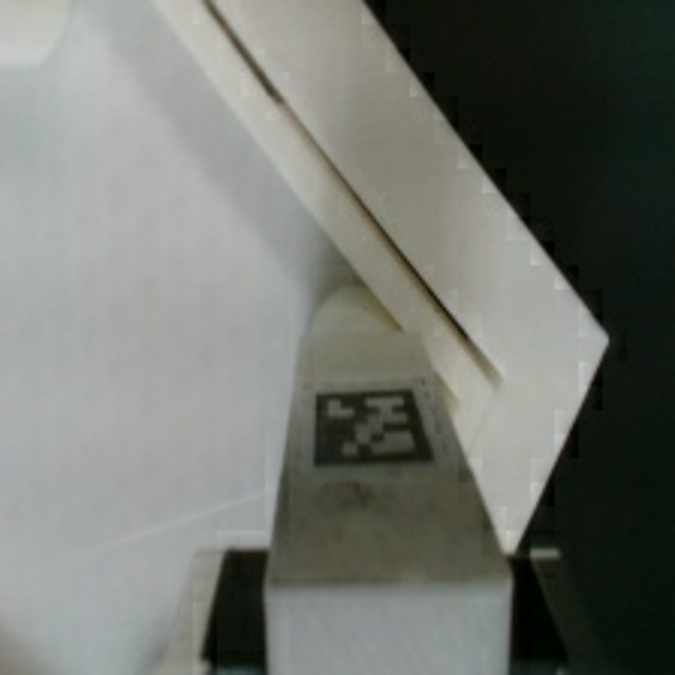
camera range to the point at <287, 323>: 15 centimeters
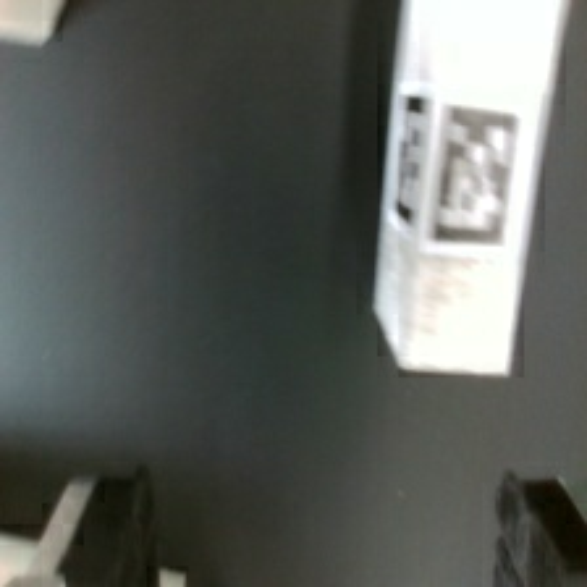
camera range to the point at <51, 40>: 12 centimeters
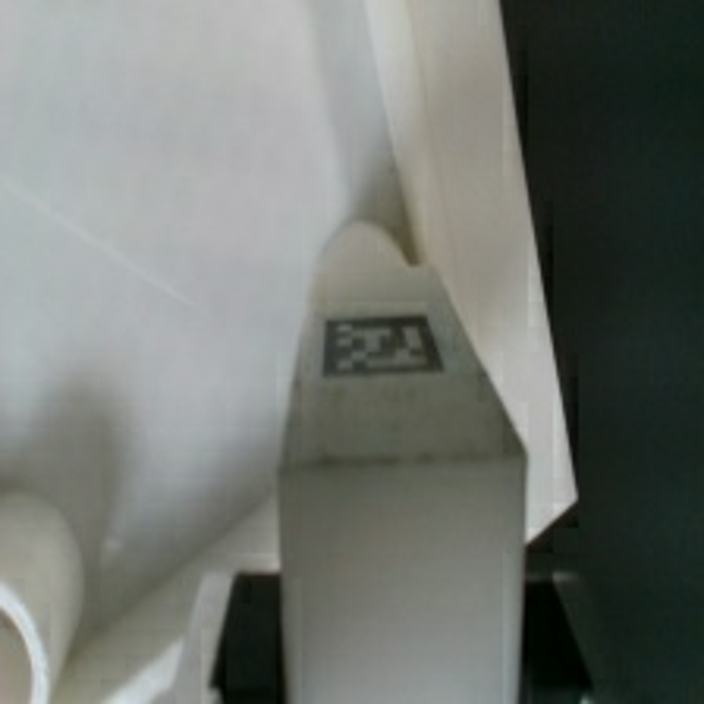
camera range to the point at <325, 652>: 7 centimeters
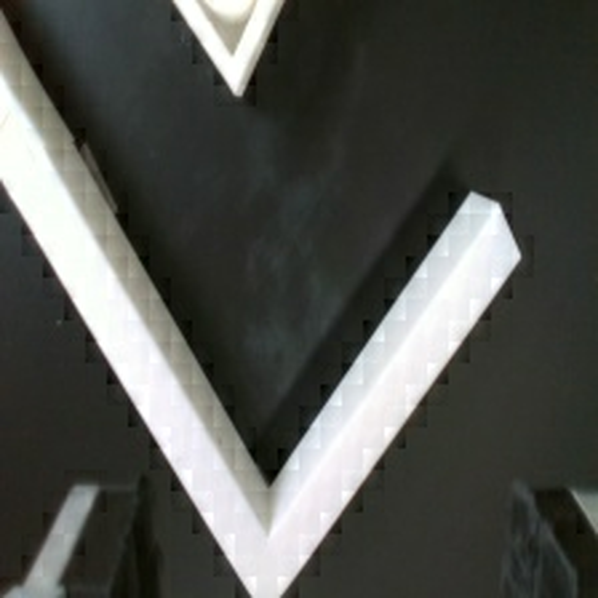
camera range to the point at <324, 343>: 24 centimeters
